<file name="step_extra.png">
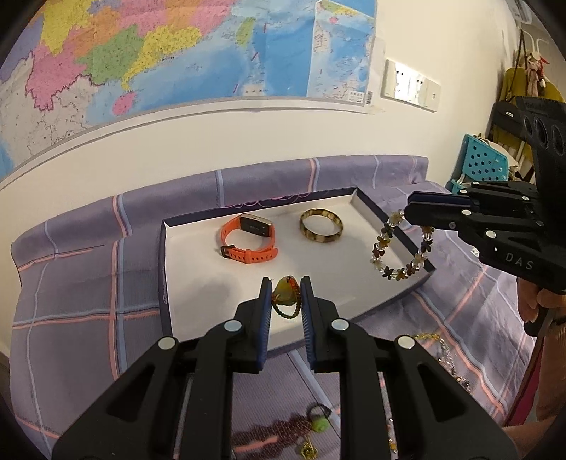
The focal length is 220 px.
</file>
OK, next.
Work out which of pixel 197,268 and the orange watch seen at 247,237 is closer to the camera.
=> Pixel 197,268
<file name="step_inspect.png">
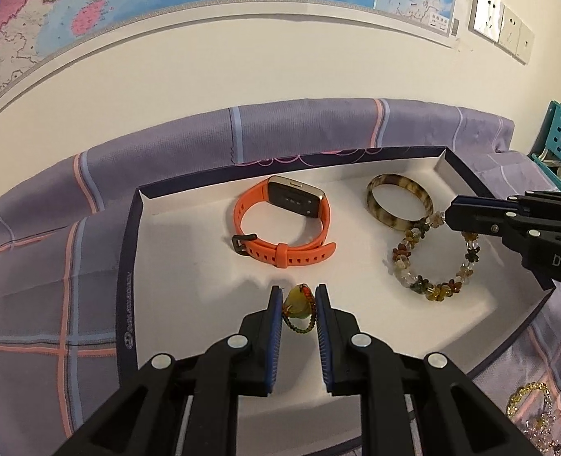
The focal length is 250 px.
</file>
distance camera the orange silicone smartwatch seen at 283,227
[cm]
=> 17.9cm
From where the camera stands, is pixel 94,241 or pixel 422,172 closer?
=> Pixel 94,241
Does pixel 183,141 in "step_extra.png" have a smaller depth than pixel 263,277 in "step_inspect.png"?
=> Nope
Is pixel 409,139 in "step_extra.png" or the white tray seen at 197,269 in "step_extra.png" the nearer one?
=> The white tray seen at 197,269 in "step_extra.png"
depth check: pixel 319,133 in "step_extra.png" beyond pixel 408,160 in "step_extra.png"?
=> Nope
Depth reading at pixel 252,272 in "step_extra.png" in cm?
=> 23.6cm
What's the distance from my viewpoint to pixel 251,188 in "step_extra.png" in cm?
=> 34.4cm
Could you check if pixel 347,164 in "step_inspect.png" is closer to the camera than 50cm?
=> Yep
